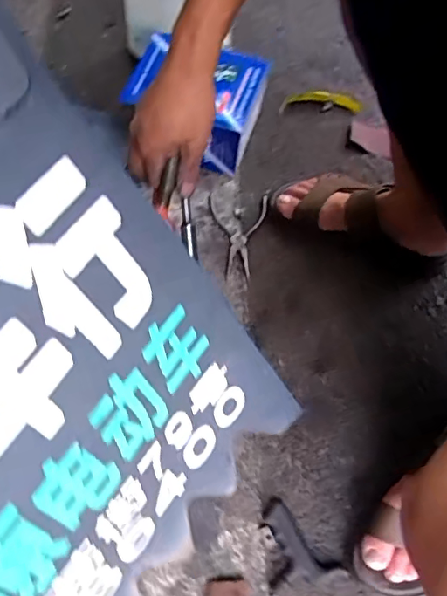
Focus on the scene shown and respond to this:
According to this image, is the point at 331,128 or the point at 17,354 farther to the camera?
the point at 331,128

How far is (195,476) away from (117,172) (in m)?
0.152

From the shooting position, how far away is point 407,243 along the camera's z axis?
28.61 inches

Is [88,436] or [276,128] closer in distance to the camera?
[88,436]

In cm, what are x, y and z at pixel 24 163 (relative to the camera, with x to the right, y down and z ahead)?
(-6.7, -4.5, 17.3)

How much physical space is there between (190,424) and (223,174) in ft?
2.000

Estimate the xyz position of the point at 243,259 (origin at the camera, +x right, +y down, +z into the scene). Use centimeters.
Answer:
(2.7, -5.3, 73.0)

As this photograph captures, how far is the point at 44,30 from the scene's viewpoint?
88.8 cm

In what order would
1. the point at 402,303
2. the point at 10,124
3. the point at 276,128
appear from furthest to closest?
the point at 276,128, the point at 402,303, the point at 10,124

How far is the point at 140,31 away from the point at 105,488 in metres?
0.801

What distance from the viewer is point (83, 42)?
0.931 m

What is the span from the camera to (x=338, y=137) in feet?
2.813

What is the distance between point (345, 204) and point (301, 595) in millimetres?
484

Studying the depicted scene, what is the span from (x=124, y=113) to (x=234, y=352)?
0.603 meters

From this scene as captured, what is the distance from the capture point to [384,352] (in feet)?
2.243

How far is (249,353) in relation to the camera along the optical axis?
0.870 feet

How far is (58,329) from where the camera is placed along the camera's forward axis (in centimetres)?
18.4

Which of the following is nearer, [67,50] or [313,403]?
[313,403]

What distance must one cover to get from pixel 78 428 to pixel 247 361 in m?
0.100

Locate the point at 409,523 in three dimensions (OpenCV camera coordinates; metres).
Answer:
(0.102, 0.125, 0.285)

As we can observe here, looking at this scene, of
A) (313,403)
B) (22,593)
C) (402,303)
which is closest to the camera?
(22,593)

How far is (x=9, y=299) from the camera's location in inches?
6.75

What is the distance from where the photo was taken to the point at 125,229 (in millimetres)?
202
